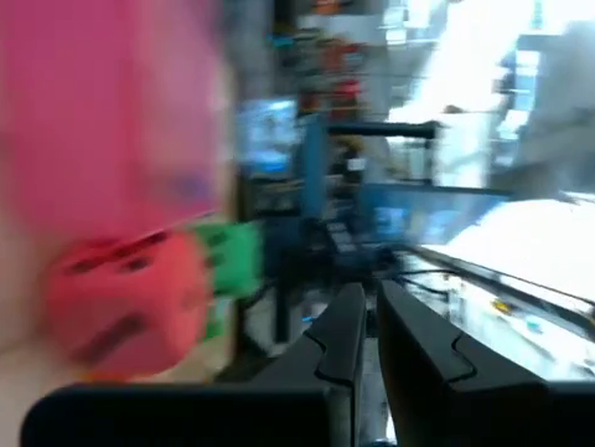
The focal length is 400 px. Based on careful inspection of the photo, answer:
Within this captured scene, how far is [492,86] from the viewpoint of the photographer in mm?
3706

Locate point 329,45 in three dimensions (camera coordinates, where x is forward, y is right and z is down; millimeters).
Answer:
(3879, 312, -1722)

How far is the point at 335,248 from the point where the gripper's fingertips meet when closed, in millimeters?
528

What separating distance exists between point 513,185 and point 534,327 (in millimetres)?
1270

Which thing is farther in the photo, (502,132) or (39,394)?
(502,132)

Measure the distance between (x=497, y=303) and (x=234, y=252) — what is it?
3.669 m

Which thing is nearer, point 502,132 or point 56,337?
point 56,337

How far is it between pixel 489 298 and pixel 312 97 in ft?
8.496

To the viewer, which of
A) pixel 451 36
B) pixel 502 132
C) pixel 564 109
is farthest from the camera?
pixel 451 36

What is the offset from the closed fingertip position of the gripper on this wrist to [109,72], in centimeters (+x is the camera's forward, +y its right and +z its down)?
(10.0, -11.3, -9.5)

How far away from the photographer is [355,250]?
24.15 inches

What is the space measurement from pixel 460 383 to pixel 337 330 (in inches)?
1.01

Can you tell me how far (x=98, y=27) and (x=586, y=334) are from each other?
3355mm

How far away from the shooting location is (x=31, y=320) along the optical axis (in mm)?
255

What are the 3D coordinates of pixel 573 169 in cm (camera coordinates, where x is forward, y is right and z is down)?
(292.0, 214.6, -42.1)

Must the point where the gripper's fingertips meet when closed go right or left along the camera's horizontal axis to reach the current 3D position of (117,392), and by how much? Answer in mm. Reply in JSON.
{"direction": "left", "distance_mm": 36}

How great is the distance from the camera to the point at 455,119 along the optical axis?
4011 millimetres

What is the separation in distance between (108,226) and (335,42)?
13.405 ft

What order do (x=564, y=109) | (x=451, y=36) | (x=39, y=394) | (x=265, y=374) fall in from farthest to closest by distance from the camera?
(x=451, y=36) → (x=564, y=109) → (x=39, y=394) → (x=265, y=374)

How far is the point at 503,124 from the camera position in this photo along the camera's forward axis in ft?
11.949

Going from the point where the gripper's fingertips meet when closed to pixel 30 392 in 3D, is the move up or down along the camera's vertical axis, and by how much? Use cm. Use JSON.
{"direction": "down", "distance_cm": 8.1}

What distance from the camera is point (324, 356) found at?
6.5 centimetres

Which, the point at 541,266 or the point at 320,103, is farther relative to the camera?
the point at 320,103

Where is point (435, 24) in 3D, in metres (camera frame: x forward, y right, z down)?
(4.057, 1.440, -2.073)

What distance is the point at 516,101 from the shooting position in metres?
3.507

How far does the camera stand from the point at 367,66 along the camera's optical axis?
404.3 centimetres

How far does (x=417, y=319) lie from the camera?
0.079m
